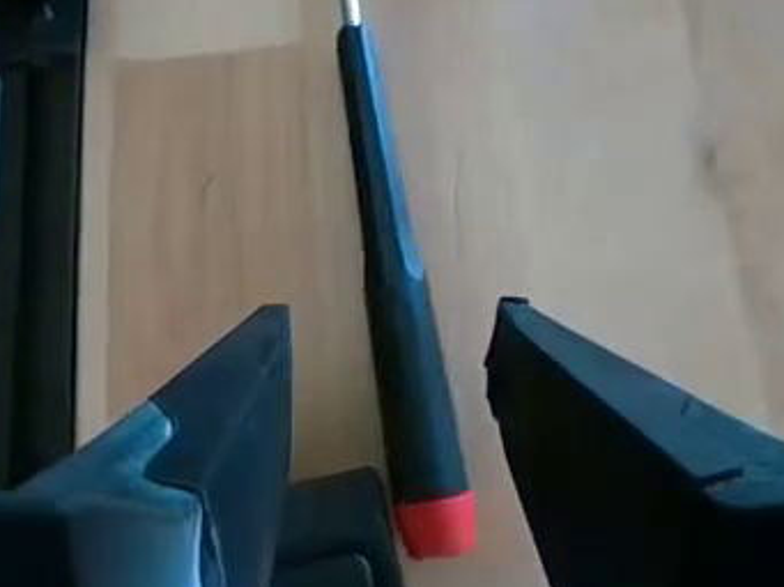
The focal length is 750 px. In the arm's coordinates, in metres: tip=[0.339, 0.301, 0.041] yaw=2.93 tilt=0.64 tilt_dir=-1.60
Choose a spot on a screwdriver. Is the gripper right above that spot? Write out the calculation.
Screwdriver: at (387, 286)
Spot straight below the gripper: (407, 355)
Error right in the picture ≈ -0.004 m
Error up in the picture ≈ 0.014 m
Picture right, in the arm's axes = (cos(yaw), sin(yaw)) = (cos(2.93), sin(2.93)) = (-0.978, 0.210)
Picture up, in the arm's axes = (-sin(yaw), cos(yaw)) = (-0.210, -0.978)
Move = error right * picture right + error up * picture up = -0.004 * (-0.978, 0.210) + 0.014 * (-0.210, -0.978) = (0.001, -0.015) m
New position = tip + move = (0.339, 0.301) + (0.001, -0.015) = (0.340, 0.286) m
Length of the move = sqrt(0.001^2 + (-0.015)^2) = 0.015 m
Lined up (within 0.02 m)? 0.015 < 0.02, so yes
